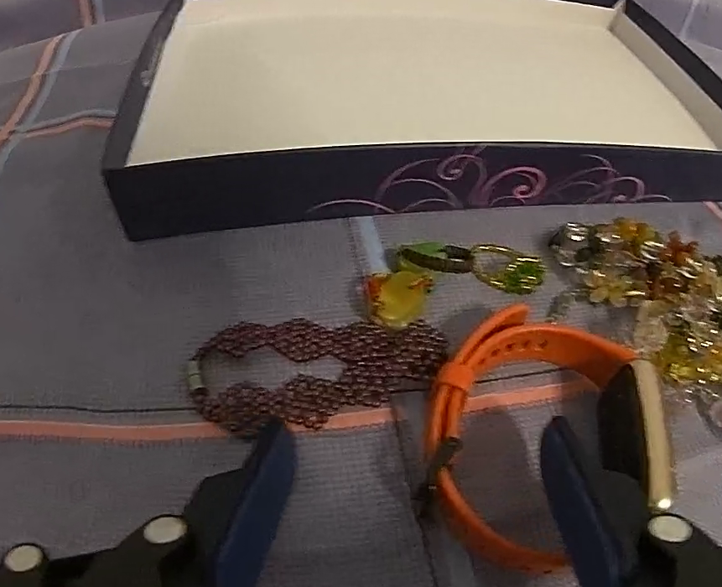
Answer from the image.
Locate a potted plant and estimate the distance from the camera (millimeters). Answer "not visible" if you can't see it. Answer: not visible
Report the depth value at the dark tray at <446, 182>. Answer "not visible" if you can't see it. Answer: I'd say 169 mm.
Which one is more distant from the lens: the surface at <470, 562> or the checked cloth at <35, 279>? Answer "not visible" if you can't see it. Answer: The checked cloth at <35, 279> is farther.
